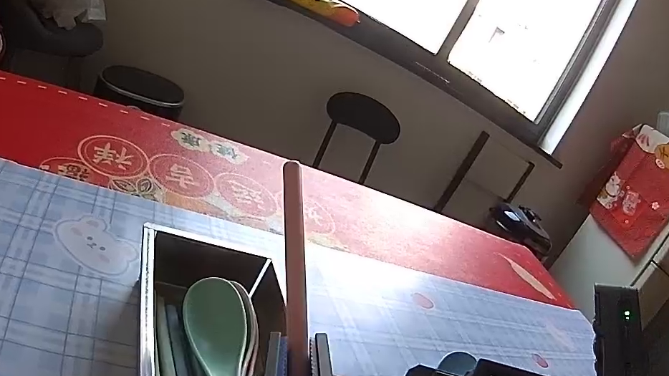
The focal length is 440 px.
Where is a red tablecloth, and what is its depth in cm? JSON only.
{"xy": [11, 112], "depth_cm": 37.1}
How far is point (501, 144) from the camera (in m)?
1.607
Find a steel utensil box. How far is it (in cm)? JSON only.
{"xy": [150, 328], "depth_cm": 20.2}
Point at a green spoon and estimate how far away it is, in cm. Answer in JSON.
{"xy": [216, 328], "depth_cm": 24.7}
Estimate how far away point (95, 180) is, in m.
0.353
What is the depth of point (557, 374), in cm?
44.9
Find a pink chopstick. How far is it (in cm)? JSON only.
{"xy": [296, 271], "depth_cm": 12.0}
